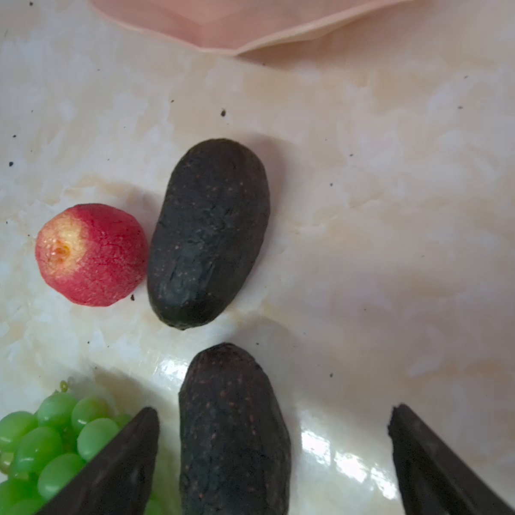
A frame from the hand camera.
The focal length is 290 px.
Q1. From the camera's view, would pushing the avocado at 212,222 on its left side make it slide toward the red fruit at 92,245?
(A) no
(B) yes
A1. A

Q2. Which direction, right or left, must x grow across the image so that the red fruit at 92,245 gets a larger x than the avocado at 212,222?
(A) right
(B) left
A2. B

